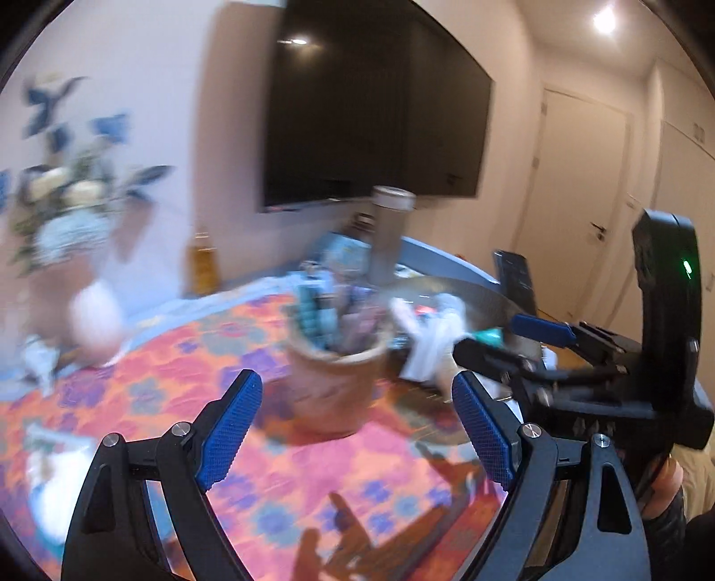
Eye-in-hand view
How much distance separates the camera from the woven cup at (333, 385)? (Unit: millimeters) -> 214 millimeters
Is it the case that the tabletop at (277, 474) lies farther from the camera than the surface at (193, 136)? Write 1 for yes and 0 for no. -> 0
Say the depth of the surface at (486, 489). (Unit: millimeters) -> 211 millimeters
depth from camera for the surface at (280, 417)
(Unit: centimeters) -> 27.3 centimeters
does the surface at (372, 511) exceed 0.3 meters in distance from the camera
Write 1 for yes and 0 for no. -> 0
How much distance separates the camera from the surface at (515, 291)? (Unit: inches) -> 16.9 inches
